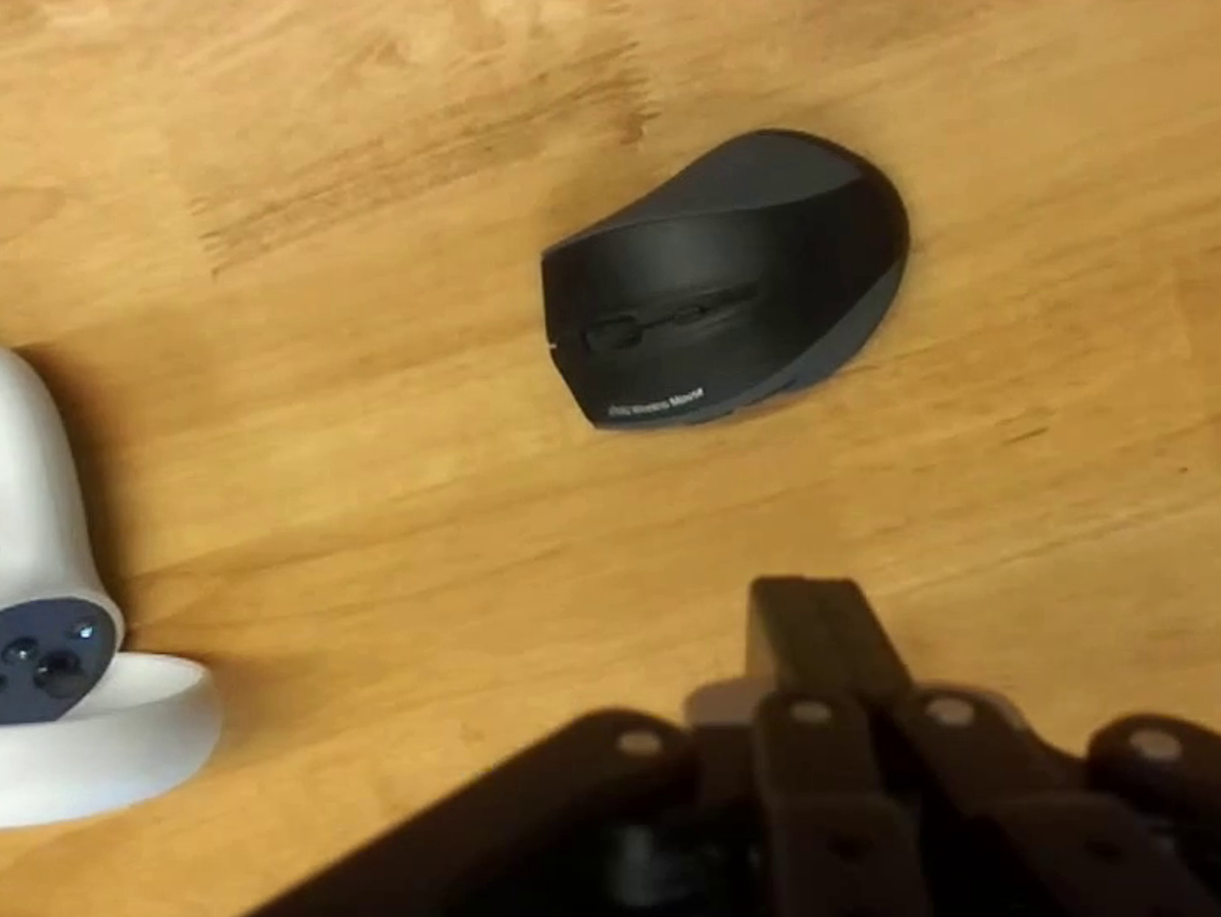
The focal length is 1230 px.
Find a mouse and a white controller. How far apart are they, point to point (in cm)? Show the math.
Mouse: pixel (730, 275), depth ≈ 31.9 cm
White controller: pixel (22, 450), depth ≈ 34.7 cm
Difference in the image plane ≈ 20.1 cm
Depth difference = 34.7 - 31.9 = 2.8 cm
Distance = √(difference in the image plane² + depth difference²) = √(20.1² + 2.8²) = 20.3 cm
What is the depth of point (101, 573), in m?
0.388
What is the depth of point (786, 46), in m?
0.333
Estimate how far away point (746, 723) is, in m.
0.134
